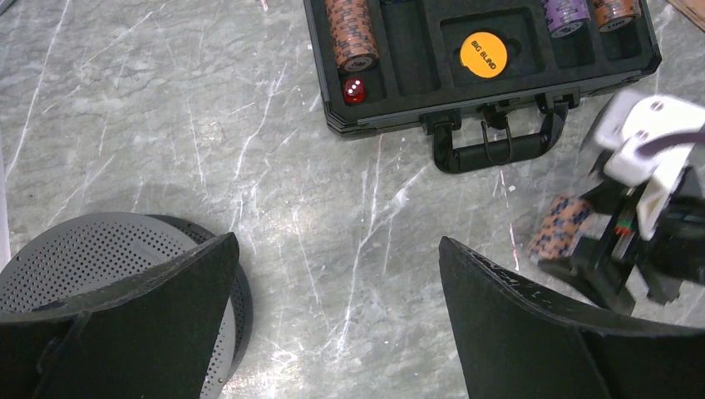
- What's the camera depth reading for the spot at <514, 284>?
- 3.7 inches
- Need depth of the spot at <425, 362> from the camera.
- 14.4 inches
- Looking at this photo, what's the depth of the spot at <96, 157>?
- 14.2 inches
